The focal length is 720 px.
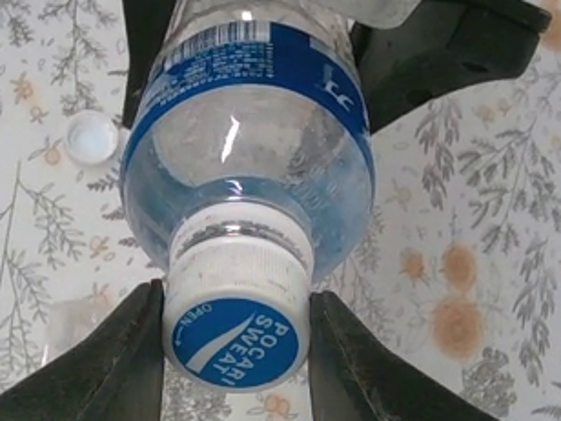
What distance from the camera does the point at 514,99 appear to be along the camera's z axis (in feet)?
1.829

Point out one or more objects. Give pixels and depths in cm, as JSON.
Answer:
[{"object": "white bottle cap", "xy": [235, 327], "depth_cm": 13.2}]

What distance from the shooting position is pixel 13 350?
38.3 cm

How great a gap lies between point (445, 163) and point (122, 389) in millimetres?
453

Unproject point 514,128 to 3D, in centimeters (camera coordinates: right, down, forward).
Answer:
(17.7, -6.2, 55.2)

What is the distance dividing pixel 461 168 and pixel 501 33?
1.169ft

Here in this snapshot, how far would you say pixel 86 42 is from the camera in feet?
1.416

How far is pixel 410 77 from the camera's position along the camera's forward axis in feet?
0.677

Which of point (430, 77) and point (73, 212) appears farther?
point (73, 212)

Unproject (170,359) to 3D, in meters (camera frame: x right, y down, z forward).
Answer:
(-0.021, 0.029, 0.137)

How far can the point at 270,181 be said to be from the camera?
0.156m

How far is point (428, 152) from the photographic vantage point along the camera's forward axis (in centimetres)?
51.7

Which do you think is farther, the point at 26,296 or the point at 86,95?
the point at 86,95

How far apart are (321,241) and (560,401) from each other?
42.0 cm

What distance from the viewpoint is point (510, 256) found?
20.80 inches

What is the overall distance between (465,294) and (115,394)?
1.457ft

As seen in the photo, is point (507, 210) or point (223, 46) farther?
point (507, 210)

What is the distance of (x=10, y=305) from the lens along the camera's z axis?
387 millimetres
